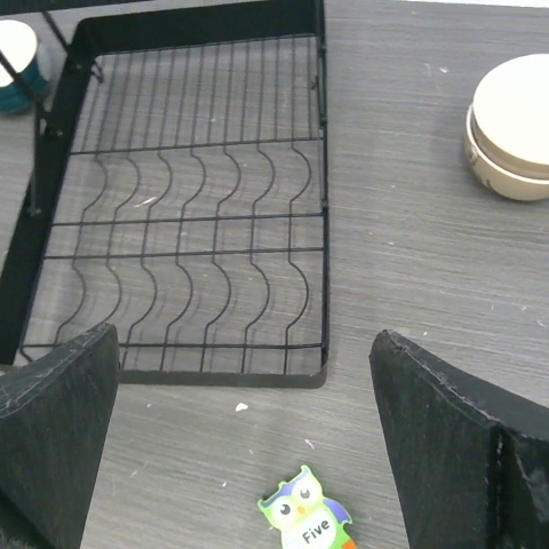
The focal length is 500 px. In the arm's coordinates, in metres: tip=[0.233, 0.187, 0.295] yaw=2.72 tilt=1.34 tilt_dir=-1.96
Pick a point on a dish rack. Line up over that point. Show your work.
Dish rack: at (169, 243)
Going straight down, the gripper lands at: (307, 456)
Gap right in the image ≈ -0.122 m
Gap up in the image ≈ 0.199 m
Image right, in the arm's axes = (cos(yaw), sin(yaw)) = (cos(2.72), sin(2.72)) = (-0.912, 0.409)
Image up, in the arm's axes = (-sin(yaw), cos(yaw)) = (-0.409, -0.912)
Move = gap right * image right + gap up * image up = -0.122 * (-0.912, 0.409) + 0.199 * (-0.409, -0.912) = (0.030, -0.231) m
Target = tip + move = (0.233, 0.187) + (0.030, -0.231) = (0.263, -0.044) m
Length of the move = sqrt(0.030^2 + (-0.231)^2) = 0.233 m
Already lined up (within 0.02 m)? 0.233 >= 0.02, so no
